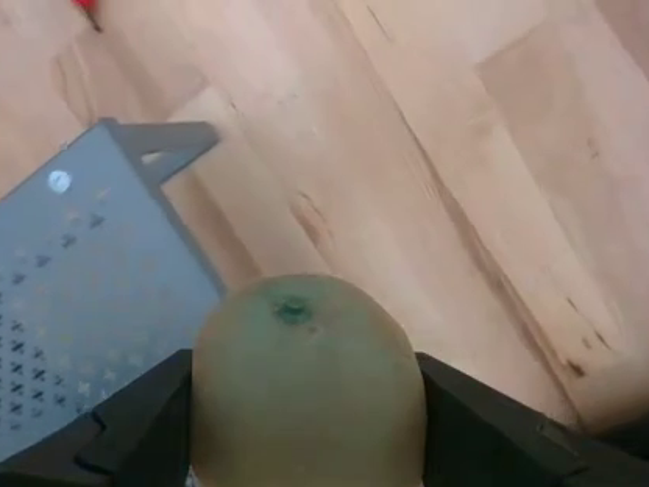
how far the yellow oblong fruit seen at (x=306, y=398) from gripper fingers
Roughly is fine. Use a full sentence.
Measured from the fingertips, the yellow oblong fruit seen at (x=306, y=398) is 3 cm away.
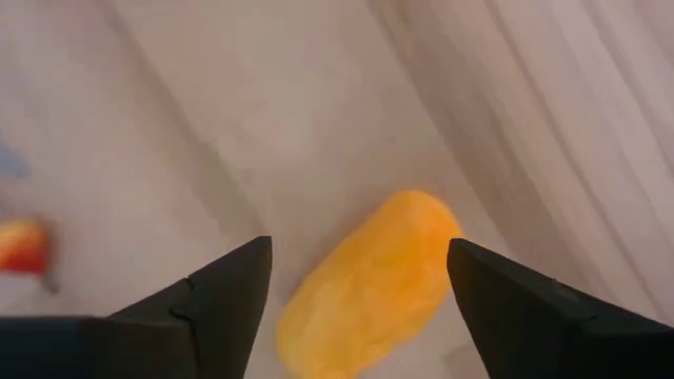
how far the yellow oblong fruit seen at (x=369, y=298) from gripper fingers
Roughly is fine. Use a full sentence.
Measured from the fingertips, the yellow oblong fruit seen at (x=369, y=298) is 5 cm away.
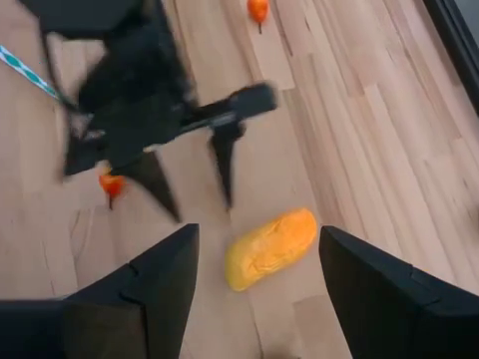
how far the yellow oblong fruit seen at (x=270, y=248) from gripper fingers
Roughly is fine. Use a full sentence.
Measured from the fingertips, the yellow oblong fruit seen at (x=270, y=248) is 24 cm away.
